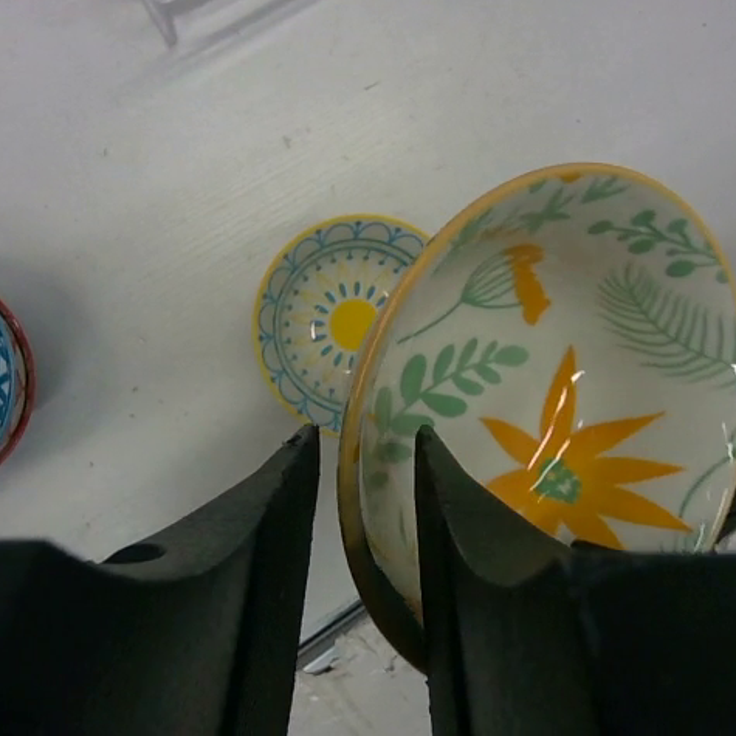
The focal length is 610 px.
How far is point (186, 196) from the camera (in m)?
0.346
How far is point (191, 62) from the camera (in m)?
0.340
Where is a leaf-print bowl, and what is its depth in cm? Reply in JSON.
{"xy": [570, 395], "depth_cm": 18.6}
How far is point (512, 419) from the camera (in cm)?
17.8
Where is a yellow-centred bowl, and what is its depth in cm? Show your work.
Location: (307, 310)
Opposite edges: (279, 401), (366, 214)
Size in pixels = sqrt((366 - 279)^2 + (401 - 214)^2) = 206 px
Physical size ≈ 11.2 cm
Distance = focal length * physical size / size in pixels = 610 * 11.2 / 206 = 33.2 cm
